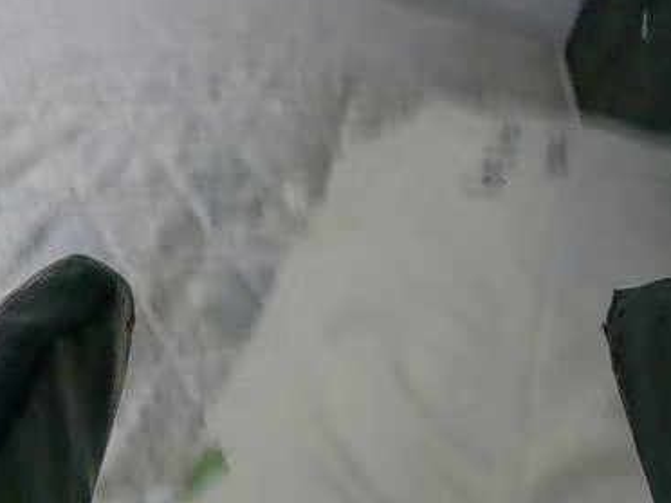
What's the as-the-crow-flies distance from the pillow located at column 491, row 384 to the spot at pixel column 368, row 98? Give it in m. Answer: roughly 0.712m
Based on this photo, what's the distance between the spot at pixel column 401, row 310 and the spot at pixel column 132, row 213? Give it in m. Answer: Around 0.355m.
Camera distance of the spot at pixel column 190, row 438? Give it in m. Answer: Roughly 0.492m.
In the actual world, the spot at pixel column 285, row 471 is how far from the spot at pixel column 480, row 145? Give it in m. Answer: Roughly 0.322m in a straight line.
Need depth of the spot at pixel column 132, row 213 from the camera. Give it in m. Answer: Close to 0.675m.
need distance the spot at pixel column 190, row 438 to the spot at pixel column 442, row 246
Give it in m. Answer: Straight line: 0.212m.
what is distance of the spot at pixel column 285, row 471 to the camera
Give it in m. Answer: Close to 0.342m.
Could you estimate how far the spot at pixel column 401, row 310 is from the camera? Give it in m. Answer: Its depth is about 0.407m.
